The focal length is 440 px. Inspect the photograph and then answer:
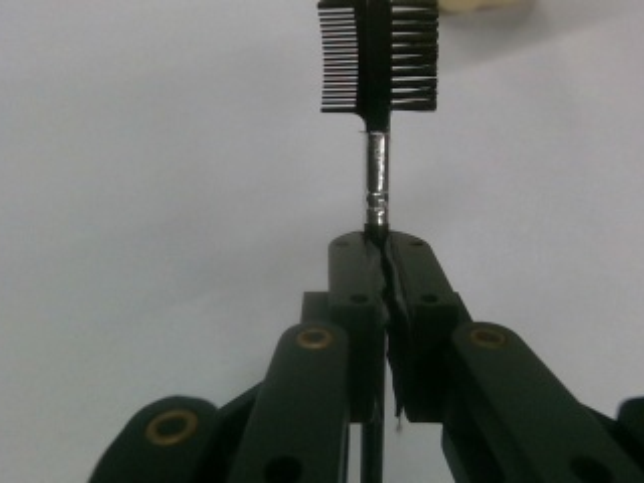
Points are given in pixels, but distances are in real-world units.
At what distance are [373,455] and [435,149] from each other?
0.136m

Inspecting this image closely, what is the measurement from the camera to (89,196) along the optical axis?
158 mm

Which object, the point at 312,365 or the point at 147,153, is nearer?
the point at 312,365

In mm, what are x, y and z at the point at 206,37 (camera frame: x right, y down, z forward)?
(-49, -88, 187)

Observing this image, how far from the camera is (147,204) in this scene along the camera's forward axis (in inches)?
6.34

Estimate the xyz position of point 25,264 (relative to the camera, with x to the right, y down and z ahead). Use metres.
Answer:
(-0.099, 0.008, 0.148)

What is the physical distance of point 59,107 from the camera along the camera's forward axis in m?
0.166

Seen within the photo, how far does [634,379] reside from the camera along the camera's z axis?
17.5 centimetres

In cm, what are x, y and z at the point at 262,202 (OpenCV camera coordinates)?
(-2.3, -1.5, 16.9)

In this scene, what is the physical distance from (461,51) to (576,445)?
0.203 meters

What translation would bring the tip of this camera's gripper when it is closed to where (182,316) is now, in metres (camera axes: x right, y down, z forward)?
(-0.062, 0.020, 0.039)

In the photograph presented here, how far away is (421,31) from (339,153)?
10.0 centimetres

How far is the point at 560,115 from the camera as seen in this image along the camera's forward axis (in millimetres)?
210

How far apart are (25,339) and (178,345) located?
47mm

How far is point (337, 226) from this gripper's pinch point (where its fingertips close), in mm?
61

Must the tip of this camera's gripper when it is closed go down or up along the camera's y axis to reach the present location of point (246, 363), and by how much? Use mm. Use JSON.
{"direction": "down", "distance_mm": 35}

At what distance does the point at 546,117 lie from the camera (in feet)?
0.682

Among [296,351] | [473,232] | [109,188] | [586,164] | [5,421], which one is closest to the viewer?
[296,351]

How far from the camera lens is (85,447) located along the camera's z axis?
0.135 meters

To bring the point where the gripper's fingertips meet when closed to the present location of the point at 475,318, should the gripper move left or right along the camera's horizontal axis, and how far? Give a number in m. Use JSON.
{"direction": "right", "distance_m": 0.047}

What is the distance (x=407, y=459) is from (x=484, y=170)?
123mm

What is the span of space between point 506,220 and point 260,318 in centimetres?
11.2

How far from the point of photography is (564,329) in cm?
17.6

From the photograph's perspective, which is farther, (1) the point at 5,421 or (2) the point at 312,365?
(1) the point at 5,421

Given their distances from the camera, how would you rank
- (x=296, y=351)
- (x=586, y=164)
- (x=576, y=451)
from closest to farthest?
(x=576, y=451) < (x=296, y=351) < (x=586, y=164)

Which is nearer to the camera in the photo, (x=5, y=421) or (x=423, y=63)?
(x=423, y=63)

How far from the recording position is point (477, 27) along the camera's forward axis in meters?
0.217
